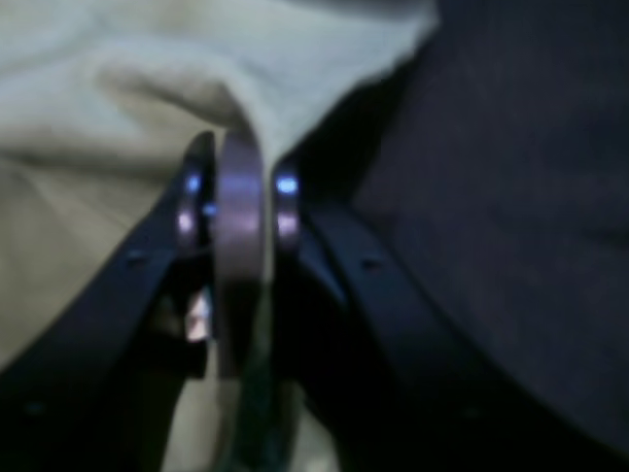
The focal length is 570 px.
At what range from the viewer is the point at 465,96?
21.2 centimetres

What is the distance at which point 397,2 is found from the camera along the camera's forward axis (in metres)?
0.212

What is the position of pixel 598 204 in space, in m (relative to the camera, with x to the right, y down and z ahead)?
(0.099, -0.011, 0.210)

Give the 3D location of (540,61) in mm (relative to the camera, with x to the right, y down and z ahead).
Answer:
(80, -63, 211)

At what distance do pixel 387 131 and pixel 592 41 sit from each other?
7.8 cm

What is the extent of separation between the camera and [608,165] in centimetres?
21.0

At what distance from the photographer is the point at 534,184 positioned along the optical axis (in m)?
0.211

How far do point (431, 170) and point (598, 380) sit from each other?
9.3 cm

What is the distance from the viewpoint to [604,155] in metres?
0.210

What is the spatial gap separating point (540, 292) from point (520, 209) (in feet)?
0.098

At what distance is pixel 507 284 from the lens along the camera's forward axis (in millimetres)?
211

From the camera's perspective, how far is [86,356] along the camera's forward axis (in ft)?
0.209

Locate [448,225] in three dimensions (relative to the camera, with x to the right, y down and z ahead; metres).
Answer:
(0.047, -0.004, 0.211)

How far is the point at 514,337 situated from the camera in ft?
0.690

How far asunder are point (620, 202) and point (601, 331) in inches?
1.79

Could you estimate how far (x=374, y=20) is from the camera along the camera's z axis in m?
0.209

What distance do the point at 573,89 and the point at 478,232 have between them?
6.1 cm
